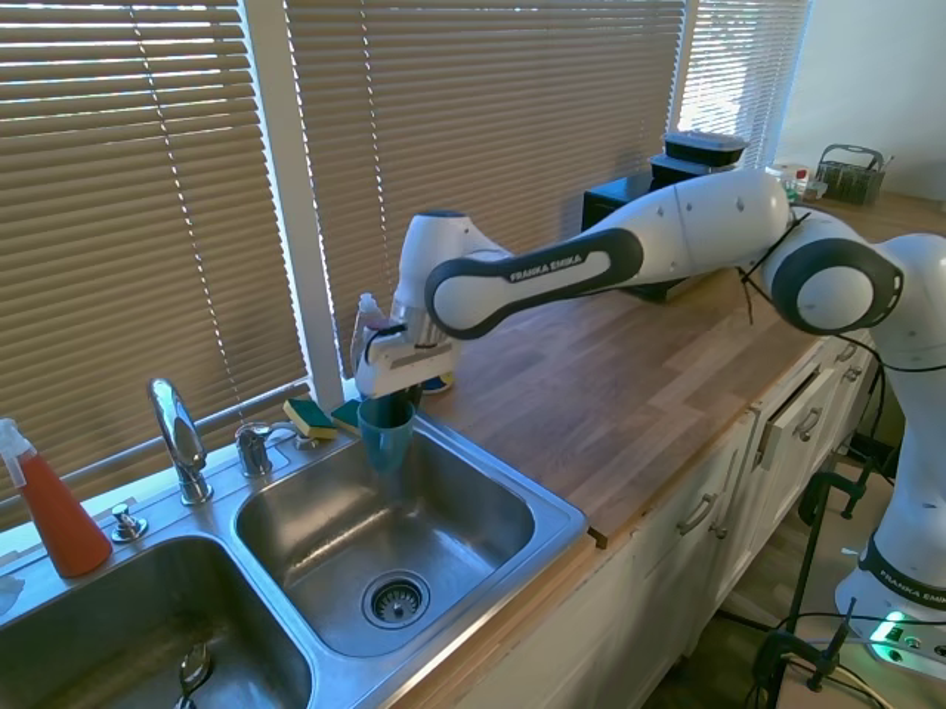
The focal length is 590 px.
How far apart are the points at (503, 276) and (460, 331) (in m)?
0.084
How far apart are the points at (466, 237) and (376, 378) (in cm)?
22.6
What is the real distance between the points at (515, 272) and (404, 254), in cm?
18.9
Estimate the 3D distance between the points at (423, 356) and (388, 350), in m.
0.089
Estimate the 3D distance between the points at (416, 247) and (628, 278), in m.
0.281
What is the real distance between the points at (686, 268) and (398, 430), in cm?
48.1
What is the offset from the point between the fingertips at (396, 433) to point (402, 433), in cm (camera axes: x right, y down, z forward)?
1.0, -0.1, -0.9
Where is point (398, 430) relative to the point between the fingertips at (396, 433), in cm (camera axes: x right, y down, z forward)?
0.5, -0.7, -1.8
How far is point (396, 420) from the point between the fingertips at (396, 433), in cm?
3.4
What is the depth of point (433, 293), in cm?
71.5
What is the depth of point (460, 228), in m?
0.787
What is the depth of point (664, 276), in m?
0.709
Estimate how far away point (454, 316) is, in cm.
70.5
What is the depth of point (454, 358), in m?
0.949
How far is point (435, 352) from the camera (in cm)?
90.3
